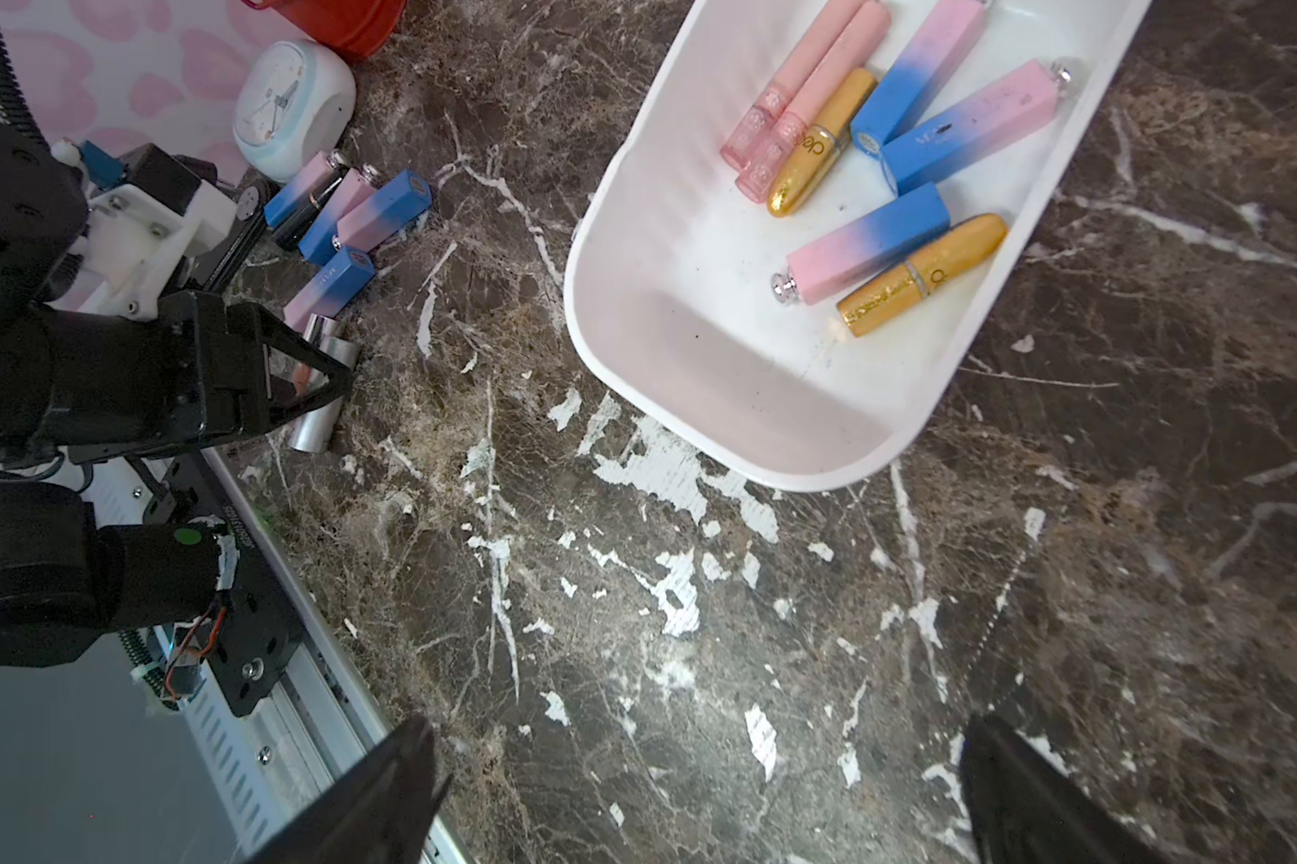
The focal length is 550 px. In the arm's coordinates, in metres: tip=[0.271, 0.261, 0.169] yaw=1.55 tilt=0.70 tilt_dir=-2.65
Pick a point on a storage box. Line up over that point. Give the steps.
Storage box: pixel (803, 404)
Where the gripper would land: (837, 554)
Error right in the image ≈ -0.014 m
Error up in the image ≈ 0.064 m
Image right, in the arm's axes = (cos(yaw), sin(yaw)) = (cos(1.55), sin(1.55)) = (0.021, 1.000)
Image up, in the arm's axes = (-sin(yaw), cos(yaw)) = (-1.000, 0.021)
Move = error right × image right + error up × image up = -0.014 × (0.021, 1.000) + 0.064 × (-1.000, 0.021) = (-0.064, -0.013) m
Target = tip + move = (0.271, 0.261) + (-0.064, -0.013) = (0.207, 0.248) m
Distance to move = √((-0.064)² + (-0.013)²) = 0.065 m
Lined up already (within 0.02 m)? 0.065 ≥ 0.02, so no
